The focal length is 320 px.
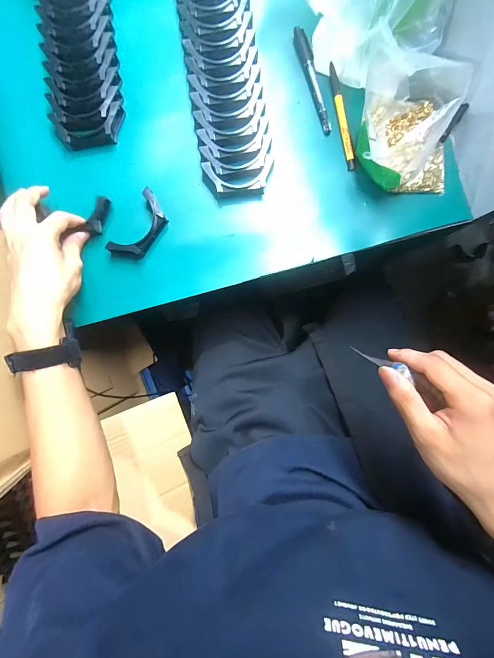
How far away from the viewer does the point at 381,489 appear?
37.2 cm

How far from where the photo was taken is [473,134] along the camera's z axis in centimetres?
37.6

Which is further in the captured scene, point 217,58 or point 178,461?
point 178,461

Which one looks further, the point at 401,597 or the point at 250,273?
the point at 250,273

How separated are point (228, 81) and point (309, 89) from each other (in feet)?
0.347

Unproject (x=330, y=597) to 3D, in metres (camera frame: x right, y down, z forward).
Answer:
(0.067, 0.215, 0.253)

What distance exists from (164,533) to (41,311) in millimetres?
378

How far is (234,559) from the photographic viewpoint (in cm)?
29.8

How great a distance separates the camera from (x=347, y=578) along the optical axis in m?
0.268

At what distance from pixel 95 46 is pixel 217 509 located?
2.057 ft

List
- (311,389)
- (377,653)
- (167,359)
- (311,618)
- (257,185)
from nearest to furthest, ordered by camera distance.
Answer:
1. (377,653)
2. (311,618)
3. (257,185)
4. (311,389)
5. (167,359)

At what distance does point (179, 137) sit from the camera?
0.408m

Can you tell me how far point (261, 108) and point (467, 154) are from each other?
0.262 m

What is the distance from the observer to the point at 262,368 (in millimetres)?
510

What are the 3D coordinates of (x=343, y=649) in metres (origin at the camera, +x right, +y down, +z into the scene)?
(0.066, 0.220, 0.218)

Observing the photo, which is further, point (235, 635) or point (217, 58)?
point (217, 58)

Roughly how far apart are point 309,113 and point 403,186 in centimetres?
15.7

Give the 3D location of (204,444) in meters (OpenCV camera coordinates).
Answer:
(-0.066, 0.178, 0.491)

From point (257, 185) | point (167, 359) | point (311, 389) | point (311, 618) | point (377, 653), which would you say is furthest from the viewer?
point (167, 359)

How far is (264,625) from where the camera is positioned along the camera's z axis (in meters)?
0.233

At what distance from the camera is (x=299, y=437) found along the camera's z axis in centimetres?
45.1

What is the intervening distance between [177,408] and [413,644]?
0.398 meters

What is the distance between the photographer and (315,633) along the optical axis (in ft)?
0.746
